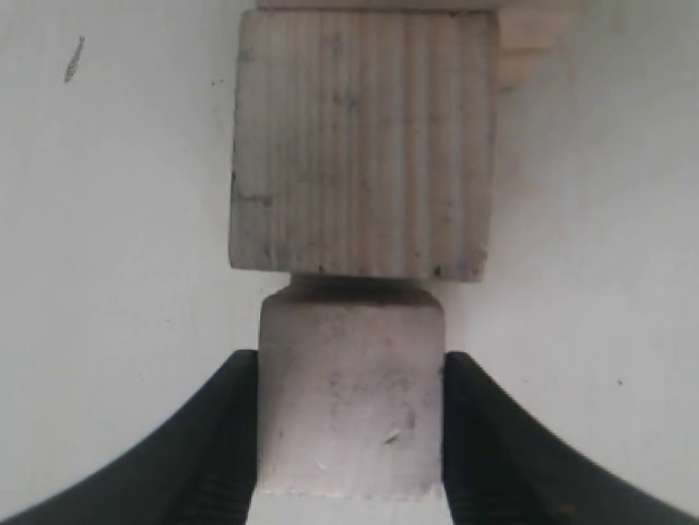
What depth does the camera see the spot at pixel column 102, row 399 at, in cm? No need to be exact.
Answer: 16
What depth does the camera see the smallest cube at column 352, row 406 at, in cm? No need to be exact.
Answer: 10
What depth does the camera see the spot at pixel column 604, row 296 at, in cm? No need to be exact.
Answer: 14
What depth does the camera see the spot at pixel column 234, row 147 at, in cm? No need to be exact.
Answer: 10
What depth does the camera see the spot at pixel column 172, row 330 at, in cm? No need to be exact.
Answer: 15
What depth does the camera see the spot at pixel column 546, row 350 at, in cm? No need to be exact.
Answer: 15
